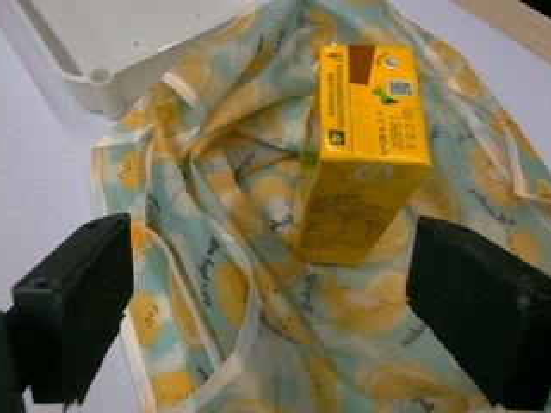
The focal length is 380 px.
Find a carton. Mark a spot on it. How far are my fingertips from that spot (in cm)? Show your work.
Where the fingertips would meet: at (263, 228), depth: about 11.2 cm
Carton: at (367, 162), depth: about 13.6 cm
Ahead = object depth - fingertip depth = 13.6 - 11.2 = 2.4 cm
Right of the fingertips: about 4.0 cm
Down from the fingertips: about -2.3 cm
Distance = sqrt(ahead^2 + right^2 + down^2) = sqrt(2.4^2 + 4.0^2 + (-2.3)^2) = 5.2 cm
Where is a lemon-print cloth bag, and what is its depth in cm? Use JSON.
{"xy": [262, 331], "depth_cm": 15.6}
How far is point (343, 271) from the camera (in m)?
0.224
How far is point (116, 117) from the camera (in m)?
0.280
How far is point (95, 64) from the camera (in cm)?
30.7
